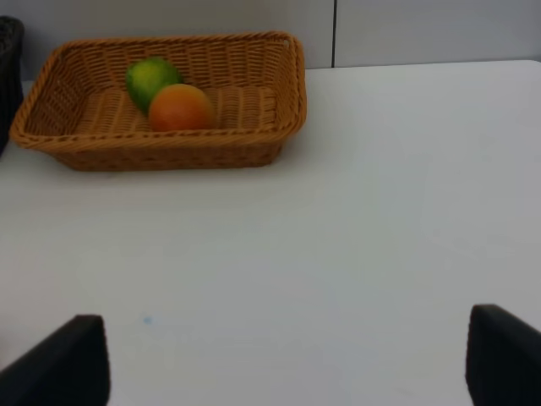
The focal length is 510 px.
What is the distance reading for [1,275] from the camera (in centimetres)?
46.8

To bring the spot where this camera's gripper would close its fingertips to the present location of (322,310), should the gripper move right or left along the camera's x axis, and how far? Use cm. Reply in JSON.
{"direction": "right", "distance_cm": 3.9}

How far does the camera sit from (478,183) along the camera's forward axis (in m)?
0.52

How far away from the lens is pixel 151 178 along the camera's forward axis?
1.791 feet

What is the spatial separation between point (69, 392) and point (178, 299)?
347 mm

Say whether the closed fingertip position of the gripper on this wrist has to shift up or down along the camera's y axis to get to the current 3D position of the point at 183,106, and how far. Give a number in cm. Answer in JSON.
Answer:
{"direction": "up", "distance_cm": 12.7}

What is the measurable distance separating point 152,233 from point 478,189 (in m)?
0.32

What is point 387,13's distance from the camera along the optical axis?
620 mm

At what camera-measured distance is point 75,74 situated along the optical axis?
0.62 metres

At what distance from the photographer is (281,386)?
387mm

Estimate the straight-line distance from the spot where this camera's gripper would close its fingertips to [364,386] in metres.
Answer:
0.29

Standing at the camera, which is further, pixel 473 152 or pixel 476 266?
pixel 473 152

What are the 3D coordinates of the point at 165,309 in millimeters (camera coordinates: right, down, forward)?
(-90, 89, 436)

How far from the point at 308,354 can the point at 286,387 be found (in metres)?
0.03

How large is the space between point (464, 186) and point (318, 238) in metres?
0.16

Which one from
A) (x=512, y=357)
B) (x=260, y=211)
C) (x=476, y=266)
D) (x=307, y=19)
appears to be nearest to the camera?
(x=512, y=357)

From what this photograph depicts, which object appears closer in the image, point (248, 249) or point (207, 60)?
point (248, 249)

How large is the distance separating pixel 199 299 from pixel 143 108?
0.800ft

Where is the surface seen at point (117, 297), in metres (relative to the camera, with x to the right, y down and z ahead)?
(-0.134, 0.080, 0.447)

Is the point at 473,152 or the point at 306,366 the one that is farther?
the point at 473,152

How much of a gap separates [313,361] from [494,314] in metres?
0.31

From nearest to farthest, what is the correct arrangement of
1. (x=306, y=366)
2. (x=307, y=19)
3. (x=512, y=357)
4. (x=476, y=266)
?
(x=512, y=357), (x=306, y=366), (x=476, y=266), (x=307, y=19)

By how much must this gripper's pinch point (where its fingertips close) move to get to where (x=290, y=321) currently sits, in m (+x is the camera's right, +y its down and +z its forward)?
(0.012, 0.067, 0.303)

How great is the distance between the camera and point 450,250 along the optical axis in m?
0.47

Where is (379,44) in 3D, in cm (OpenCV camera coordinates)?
(13.4, -20.0, 64.9)

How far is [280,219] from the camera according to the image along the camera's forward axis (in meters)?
0.50

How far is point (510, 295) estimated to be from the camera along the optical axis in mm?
431
